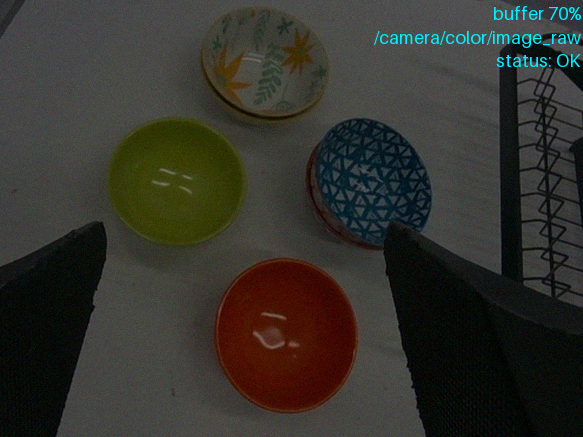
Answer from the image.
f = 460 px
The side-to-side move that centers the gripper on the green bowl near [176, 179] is 2.7 inches left.
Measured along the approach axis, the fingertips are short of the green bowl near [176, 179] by 7.4 inches.
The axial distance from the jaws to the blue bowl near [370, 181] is 8.4 inches.
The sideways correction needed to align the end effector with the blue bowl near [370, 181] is 4.4 inches right.
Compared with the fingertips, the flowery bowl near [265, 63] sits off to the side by 0.4 inches right.
